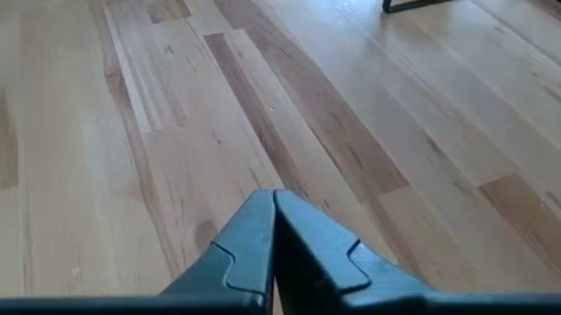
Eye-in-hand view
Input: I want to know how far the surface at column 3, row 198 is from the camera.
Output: 285 millimetres
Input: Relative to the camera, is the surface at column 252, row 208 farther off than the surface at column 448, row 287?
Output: no
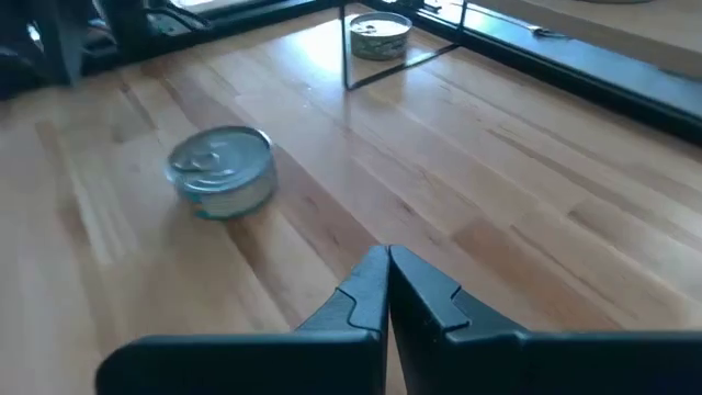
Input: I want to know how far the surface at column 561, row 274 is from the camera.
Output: 251 millimetres
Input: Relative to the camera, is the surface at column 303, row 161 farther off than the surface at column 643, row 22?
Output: yes
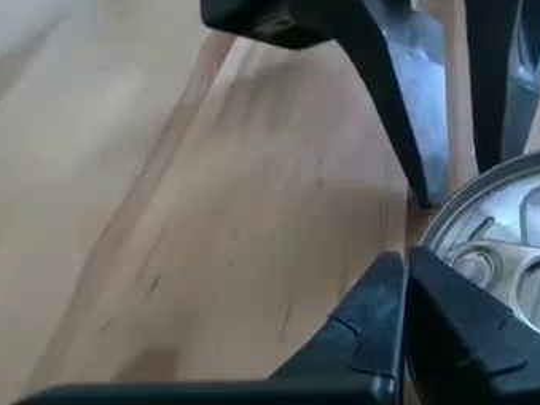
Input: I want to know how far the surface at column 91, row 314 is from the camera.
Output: 151 millimetres
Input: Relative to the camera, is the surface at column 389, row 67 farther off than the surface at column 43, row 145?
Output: no
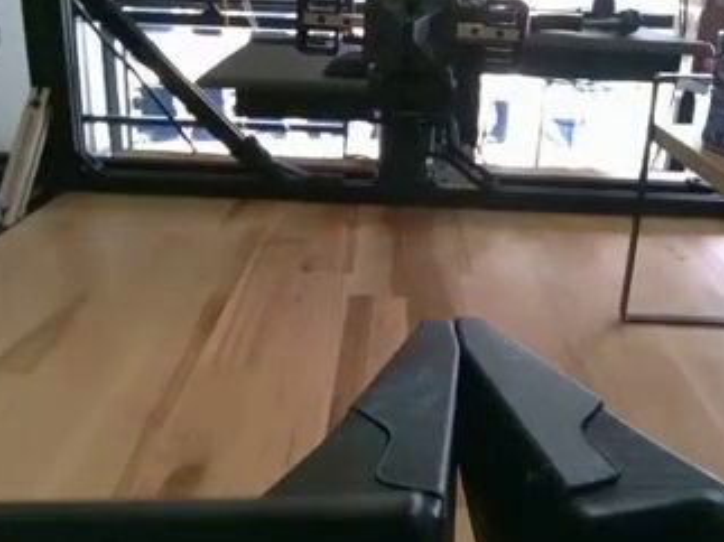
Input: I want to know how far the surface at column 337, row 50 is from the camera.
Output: 590 millimetres
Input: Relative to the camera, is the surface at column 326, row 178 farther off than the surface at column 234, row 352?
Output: yes
